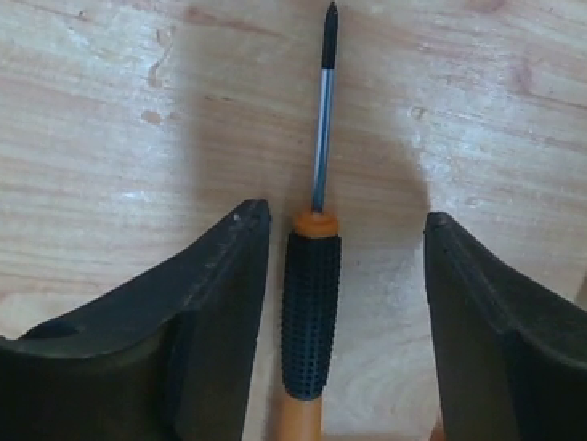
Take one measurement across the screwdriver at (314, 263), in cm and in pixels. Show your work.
Physical size ≈ 1.3 cm
Endpoints: (286, 261), (339, 265)
Size in pixels = √((339 − 286)² + (265 − 261)²) = 53 px
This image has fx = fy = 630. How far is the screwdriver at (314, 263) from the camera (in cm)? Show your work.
Distance from the camera = focal length × physical size / size in pixels = 630 × 1.3 / 53 = 15.5 cm
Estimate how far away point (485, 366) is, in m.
0.085
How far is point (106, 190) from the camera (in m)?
0.145
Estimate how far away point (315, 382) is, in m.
0.156
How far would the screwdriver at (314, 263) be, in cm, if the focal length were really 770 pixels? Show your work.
Distance from the camera = focal length × physical size / size in pixels = 770 × 1.3 / 53 = 18.9 cm
